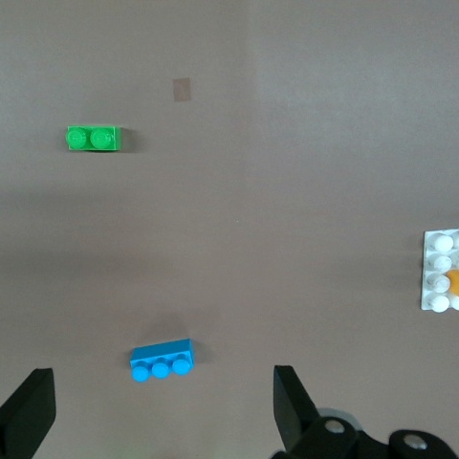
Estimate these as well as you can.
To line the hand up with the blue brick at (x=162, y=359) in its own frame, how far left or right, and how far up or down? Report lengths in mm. To line the gripper up with the blue brick at (x=162, y=359) in its own frame, it should move 33 mm to the left and 166 mm down.
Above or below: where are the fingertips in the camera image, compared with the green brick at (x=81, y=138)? The fingertips appear below the green brick at (x=81, y=138) in the camera image.
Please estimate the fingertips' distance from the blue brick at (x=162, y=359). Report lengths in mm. 428 mm from the fingertips.
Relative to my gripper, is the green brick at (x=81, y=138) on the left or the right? Left, no doubt.
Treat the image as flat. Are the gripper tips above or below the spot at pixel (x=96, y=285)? The gripper tips appear below the spot at pixel (x=96, y=285) in the image.
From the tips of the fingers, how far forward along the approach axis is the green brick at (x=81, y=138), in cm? 32.5 cm in the pointing direction.
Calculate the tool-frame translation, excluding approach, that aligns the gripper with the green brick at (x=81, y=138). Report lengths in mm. Move 128 mm to the left and 157 mm up.
